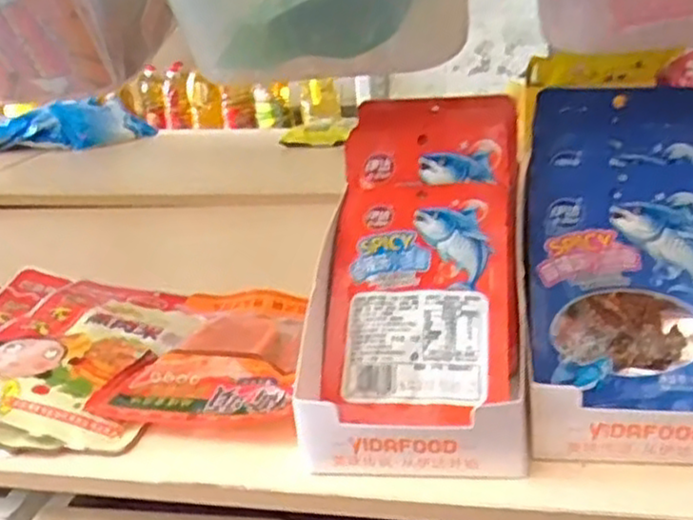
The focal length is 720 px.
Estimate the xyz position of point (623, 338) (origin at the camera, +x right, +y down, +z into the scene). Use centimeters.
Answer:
(16.4, 4.6, 42.3)

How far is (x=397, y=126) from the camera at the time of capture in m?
0.513

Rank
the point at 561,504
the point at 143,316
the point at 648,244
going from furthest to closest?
the point at 143,316 → the point at 648,244 → the point at 561,504

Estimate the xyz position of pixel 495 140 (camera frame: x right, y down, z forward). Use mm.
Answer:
(102, -82, 495)

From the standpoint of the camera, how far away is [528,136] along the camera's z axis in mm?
507

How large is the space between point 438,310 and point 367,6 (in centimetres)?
18.3

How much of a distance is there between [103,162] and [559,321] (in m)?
0.926

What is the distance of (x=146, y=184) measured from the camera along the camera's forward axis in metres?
1.073

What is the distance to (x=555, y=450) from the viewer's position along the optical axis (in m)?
0.393

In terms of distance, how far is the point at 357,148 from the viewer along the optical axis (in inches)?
20.30

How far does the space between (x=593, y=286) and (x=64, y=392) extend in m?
0.348

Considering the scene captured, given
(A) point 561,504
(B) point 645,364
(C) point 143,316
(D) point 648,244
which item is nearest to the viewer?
(A) point 561,504

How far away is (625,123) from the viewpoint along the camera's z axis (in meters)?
0.499

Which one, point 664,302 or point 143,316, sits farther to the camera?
point 143,316

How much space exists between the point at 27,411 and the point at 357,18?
0.317 meters

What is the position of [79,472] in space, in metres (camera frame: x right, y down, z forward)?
(-0.160, 0.127, 0.433)

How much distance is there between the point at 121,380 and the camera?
48.7cm

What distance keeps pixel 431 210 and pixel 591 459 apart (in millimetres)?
186

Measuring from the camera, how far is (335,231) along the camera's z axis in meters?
0.492

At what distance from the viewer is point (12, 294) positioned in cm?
60.4

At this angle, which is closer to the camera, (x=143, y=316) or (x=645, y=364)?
(x=645, y=364)

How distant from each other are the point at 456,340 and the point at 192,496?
0.179 metres
